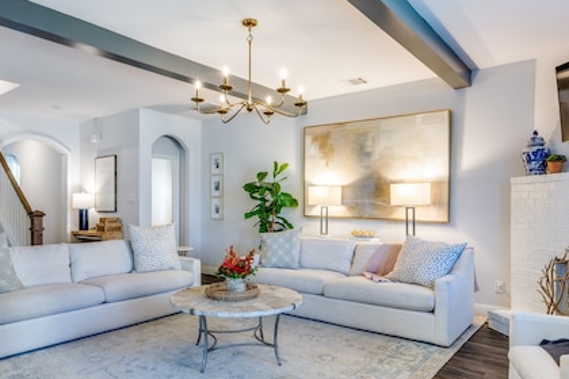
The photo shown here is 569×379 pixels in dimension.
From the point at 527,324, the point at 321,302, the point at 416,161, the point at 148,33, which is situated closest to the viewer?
the point at 527,324

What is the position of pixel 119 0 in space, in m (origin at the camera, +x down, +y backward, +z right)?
(-1.36, -2.92, -1.19)

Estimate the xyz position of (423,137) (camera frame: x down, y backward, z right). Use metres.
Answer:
(-0.61, -4.92, 1.63)

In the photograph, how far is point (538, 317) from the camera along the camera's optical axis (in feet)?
7.96

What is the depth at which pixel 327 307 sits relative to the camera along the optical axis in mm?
4104

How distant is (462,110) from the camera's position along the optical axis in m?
4.72

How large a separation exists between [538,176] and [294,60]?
2.56 meters

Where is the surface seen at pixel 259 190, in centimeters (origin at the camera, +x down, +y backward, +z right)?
(1, -599, -38)

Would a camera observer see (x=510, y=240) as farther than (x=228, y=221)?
No

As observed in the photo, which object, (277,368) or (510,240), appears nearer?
(277,368)

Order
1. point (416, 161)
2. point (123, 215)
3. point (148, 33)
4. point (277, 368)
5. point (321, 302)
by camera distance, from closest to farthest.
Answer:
1. point (277, 368)
2. point (148, 33)
3. point (321, 302)
4. point (416, 161)
5. point (123, 215)

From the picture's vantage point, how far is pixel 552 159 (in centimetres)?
389

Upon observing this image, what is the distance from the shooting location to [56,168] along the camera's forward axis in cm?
861

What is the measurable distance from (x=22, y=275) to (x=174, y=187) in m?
4.12

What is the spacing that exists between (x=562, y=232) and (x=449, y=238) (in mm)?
1232

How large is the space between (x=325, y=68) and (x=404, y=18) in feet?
5.20

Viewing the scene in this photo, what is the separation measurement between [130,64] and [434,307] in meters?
3.48

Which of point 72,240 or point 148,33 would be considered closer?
point 148,33

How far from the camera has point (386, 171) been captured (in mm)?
5163

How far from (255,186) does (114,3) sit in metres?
3.44

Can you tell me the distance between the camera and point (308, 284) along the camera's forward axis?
168 inches

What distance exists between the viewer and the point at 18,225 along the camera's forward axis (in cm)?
580

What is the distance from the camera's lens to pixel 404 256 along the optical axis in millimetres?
4080
